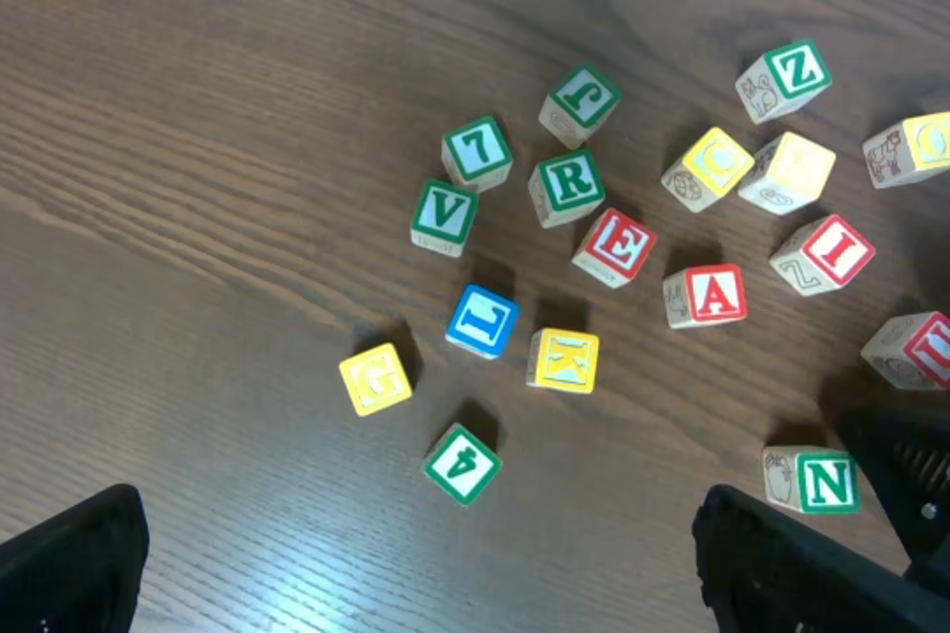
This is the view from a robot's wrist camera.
Starting your eye at the yellow cube at 373,377 in the image and moving it to the yellow-topped cube at 702,176, does your gaze move left or right?
=> right
If a gradient fades the image to black at its top edge, which of the red-lettered wooden cube at 616,245 or the yellow cube at 373,377 would be dimmed more?
=> the red-lettered wooden cube
Swinging the camera to the left, is the yellow-topped cube at 702,176 lost from view earlier or later than the middle of the current shot?
=> earlier
With left and right reversed by mistake, which of the yellow cube at 373,377 or the red-lettered wooden cube at 616,245 would be picked as 'the one on the left'?
=> the red-lettered wooden cube
Treated as a south-up map, would the yellow-topped cube at 702,176 lie to the north of the yellow cube at 373,377?
=> no
